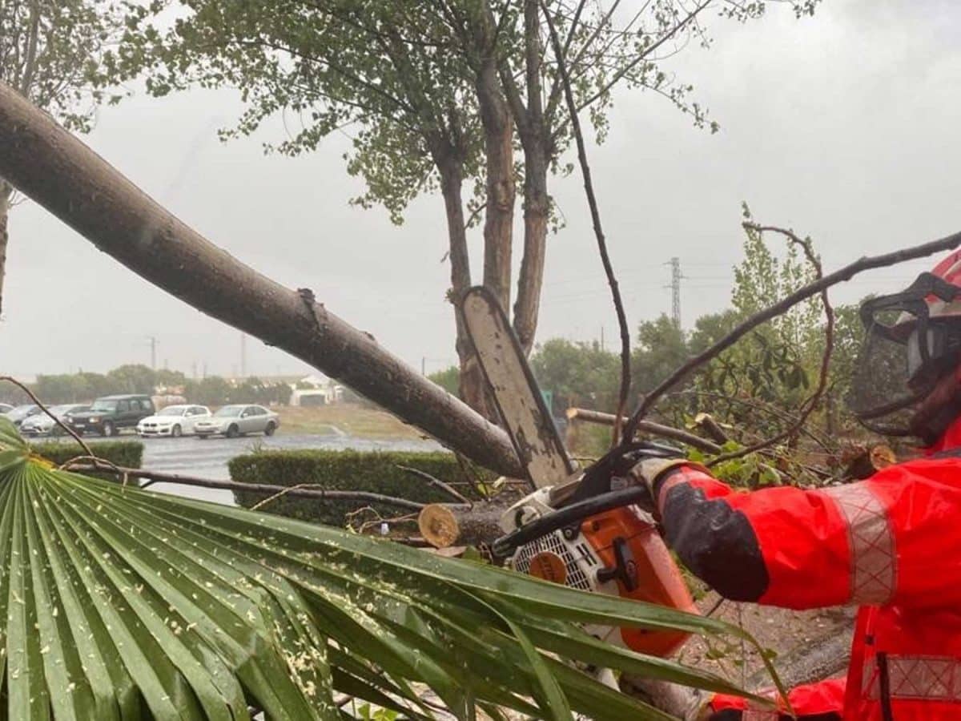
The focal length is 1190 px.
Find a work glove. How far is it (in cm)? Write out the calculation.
Position in the image: (655, 465)
Edges: (629, 472), (698, 463)
Span in the image = √((698 − 629)² + (472 − 463)²) = 70 px
Actual span ≈ 11.7 cm
Distance from the camera = focal length × actual span / span in the image = 1190 × 11.7 / 70 = 198.9 cm
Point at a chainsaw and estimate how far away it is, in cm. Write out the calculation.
Position in the image: (572, 497)
Edges: (462, 298), (664, 655)
Span in the image = √((664 − 462)² + (655 − 298)²) = 410 px
Actual span ≈ 70.0 cm
Distance from the camera = focal length × actual span / span in the image = 1190 × 70.0 / 410 = 203.2 cm
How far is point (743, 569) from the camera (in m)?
1.811
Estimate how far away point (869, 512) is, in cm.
181.1
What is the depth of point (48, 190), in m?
1.668
